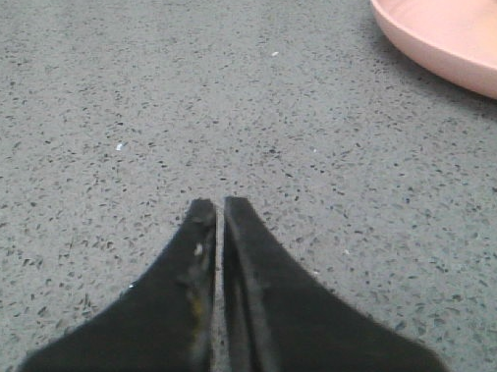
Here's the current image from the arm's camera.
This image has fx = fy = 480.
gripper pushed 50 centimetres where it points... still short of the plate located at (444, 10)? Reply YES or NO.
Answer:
NO
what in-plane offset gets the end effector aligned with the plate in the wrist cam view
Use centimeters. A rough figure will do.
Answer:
It needs 16 centimetres to the right and 3 centimetres up.
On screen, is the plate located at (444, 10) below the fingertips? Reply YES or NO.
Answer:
NO.
